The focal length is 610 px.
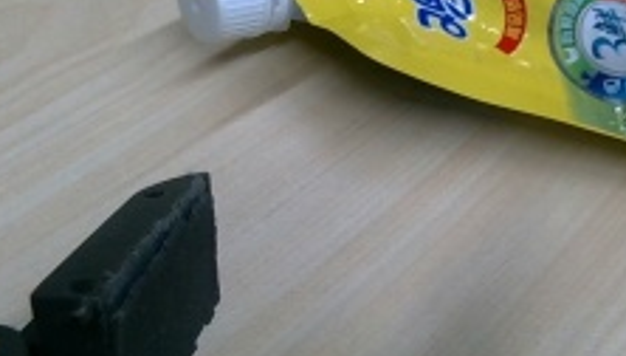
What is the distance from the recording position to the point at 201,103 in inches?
6.66

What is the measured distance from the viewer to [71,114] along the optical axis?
0.536ft

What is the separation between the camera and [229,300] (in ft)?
0.46

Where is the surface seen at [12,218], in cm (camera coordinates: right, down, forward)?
(-6.8, 0.9, 14.7)

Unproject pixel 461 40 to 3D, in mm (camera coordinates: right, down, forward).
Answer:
(41, -38, 166)

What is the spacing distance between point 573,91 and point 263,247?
0.306ft

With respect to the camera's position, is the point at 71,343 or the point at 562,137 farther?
the point at 562,137

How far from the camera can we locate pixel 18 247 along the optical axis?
144mm

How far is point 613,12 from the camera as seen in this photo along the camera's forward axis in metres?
0.17

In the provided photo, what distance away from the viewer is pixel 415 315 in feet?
0.47

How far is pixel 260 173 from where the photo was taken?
0.16m

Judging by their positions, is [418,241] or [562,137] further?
[562,137]

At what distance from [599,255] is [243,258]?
0.09 m

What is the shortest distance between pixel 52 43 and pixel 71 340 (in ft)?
0.42

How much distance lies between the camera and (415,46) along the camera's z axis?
16.3 centimetres

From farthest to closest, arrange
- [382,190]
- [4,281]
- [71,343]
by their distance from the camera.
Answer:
[382,190] → [4,281] → [71,343]

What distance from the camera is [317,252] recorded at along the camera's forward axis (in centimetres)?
14.9

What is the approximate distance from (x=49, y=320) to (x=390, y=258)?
3.74 inches

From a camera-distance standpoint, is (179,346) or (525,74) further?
(525,74)

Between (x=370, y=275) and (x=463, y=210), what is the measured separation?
32mm

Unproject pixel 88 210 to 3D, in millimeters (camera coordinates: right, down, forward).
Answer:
(-52, 8, 150)

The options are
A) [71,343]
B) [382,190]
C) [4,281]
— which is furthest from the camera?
[382,190]
